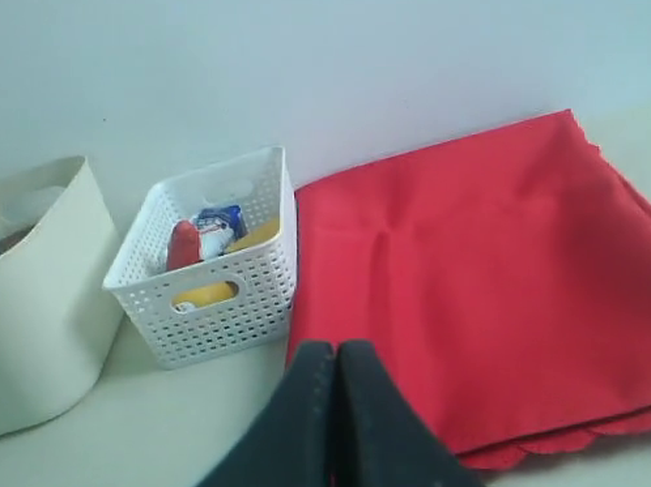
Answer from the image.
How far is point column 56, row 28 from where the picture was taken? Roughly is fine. 61 centimetres
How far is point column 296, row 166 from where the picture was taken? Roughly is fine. 69 centimetres
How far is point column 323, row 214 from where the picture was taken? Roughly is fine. 62 centimetres
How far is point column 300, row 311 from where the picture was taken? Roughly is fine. 49 centimetres
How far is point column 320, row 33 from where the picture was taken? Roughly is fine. 62 centimetres
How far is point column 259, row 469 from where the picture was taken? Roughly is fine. 8 centimetres
